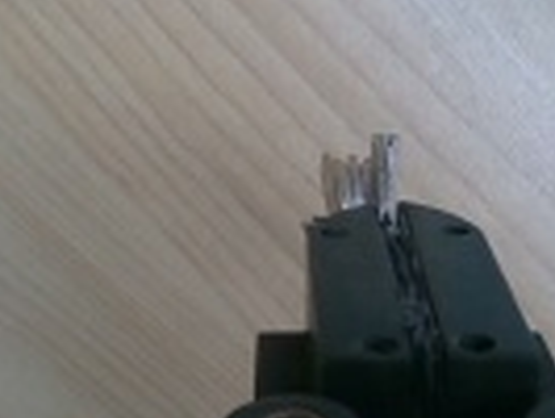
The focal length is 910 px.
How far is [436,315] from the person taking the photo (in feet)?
0.292

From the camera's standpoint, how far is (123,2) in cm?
24.4

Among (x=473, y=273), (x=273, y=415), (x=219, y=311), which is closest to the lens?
(x=273, y=415)

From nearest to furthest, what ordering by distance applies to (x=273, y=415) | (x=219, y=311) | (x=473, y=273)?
(x=273, y=415), (x=473, y=273), (x=219, y=311)

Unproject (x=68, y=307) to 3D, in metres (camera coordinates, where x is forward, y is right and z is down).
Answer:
(0.246, -0.056, 0.027)

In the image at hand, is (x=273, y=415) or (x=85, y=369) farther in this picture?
(x=85, y=369)

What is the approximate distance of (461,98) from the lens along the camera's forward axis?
0.235 m

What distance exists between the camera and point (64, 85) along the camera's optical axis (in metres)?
0.246

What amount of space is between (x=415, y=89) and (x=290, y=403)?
0.556ft

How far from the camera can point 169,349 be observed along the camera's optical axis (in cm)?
24.4

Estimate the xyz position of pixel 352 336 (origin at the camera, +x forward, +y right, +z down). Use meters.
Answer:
(0.086, 0.007, 0.012)

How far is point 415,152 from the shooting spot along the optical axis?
0.776ft

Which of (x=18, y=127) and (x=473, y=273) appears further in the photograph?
(x=18, y=127)

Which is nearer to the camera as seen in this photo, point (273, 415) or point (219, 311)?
point (273, 415)

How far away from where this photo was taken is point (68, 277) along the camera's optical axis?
246mm

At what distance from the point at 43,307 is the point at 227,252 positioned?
52 millimetres

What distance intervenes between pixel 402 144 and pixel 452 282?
14.2cm

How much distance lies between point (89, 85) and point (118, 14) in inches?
0.80

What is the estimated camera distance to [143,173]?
0.800ft

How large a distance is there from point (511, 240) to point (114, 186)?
0.106 m

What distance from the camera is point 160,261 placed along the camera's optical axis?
244 mm

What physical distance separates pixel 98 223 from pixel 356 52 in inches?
3.25

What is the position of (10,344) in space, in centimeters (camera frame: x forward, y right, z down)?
(24.8, -7.2, 3.7)
